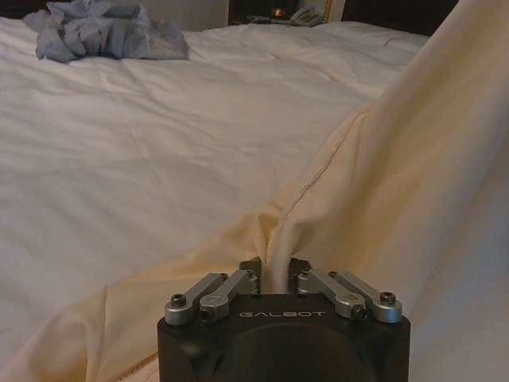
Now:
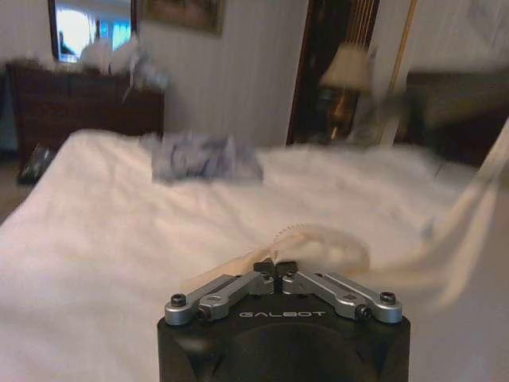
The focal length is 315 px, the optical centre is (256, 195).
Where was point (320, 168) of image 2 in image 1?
[258, 44]
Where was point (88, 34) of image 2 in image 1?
out of view
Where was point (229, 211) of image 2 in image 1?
[138, 85]
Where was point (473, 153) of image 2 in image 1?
[422, 23]
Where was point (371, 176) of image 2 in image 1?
[312, 46]
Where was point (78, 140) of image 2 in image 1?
out of view
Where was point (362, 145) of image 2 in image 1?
[308, 25]
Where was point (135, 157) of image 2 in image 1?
[18, 36]
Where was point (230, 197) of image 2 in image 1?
[143, 73]
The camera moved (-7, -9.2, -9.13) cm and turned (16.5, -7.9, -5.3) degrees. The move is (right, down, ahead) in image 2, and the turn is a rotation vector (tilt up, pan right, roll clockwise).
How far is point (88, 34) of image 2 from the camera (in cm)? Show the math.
Same point in image 1: out of view, so can't triangulate
Depth by eye ≈ 282.0 cm
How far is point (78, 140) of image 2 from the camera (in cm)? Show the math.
Same point in image 1: out of view, so can't triangulate
Depth by eye ≈ 131.9 cm
